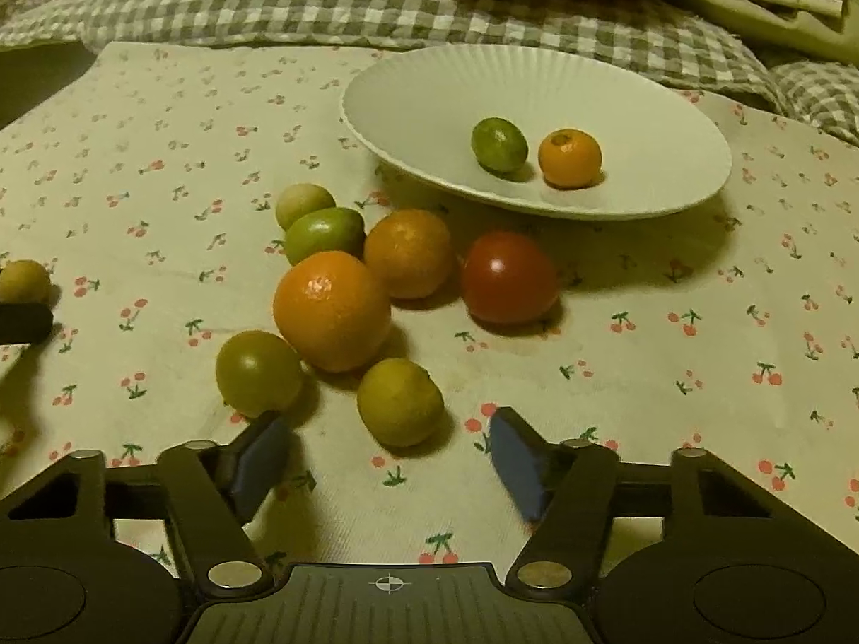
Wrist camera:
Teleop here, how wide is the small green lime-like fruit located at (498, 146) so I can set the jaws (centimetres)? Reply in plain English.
The small green lime-like fruit located at (498, 146) is approximately 3.1 cm in width.

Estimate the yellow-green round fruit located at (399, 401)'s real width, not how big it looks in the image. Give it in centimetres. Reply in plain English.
Edge to edge, the yellow-green round fruit located at (399, 401) spans 2.5 cm.

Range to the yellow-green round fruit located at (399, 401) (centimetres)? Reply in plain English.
The yellow-green round fruit located at (399, 401) has a depth from the camera of 15.3 cm.

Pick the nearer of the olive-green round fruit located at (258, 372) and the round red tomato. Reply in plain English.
Between the olive-green round fruit located at (258, 372) and the round red tomato, the one more in the foreground is the olive-green round fruit.

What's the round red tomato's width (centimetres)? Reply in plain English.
The true width of the round red tomato is 3.7 cm.

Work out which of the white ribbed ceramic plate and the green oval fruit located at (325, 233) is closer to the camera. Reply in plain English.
Looking at the white ribbed ceramic plate and the green oval fruit located at (325, 233), the camera sits closer to the green oval fruit.

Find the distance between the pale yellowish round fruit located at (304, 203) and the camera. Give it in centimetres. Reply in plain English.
The distance between the lens and the pale yellowish round fruit located at (304, 203) is 23.1 cm.

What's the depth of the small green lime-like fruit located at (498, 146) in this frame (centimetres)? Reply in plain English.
The small green lime-like fruit located at (498, 146) lies at roughly 25.8 cm from the camera.

